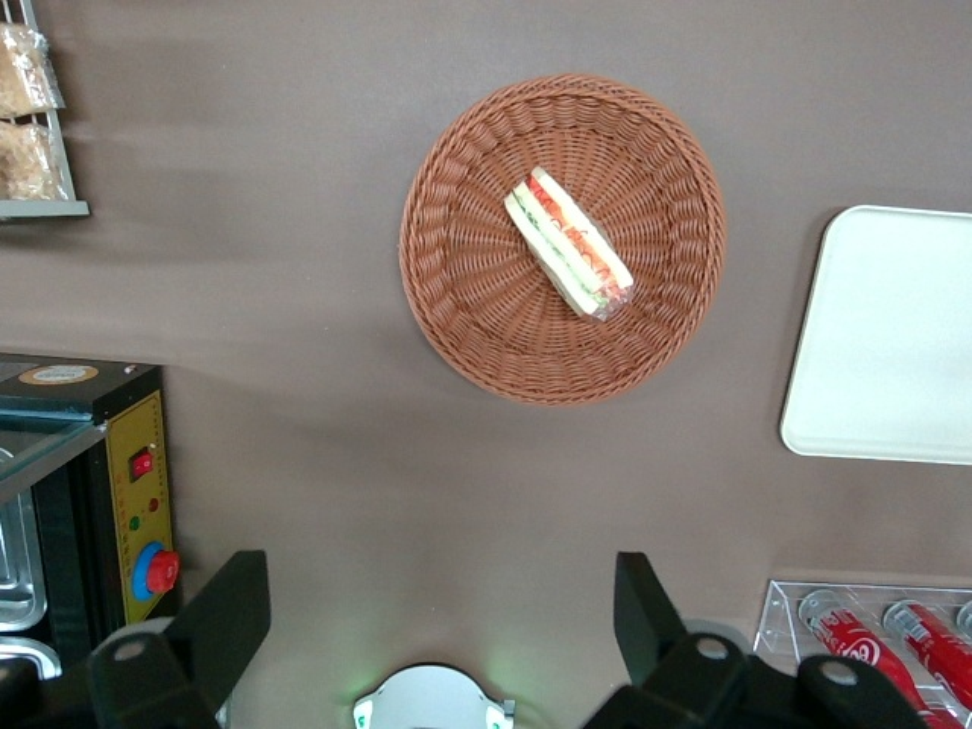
Would a small rightward step of the gripper, as seen by the wrist camera, shrink its side-to-side gap to the sandwich?
yes
If I tell the robot to shift its gripper rightward in the camera frame, will that help it reach the sandwich?
yes
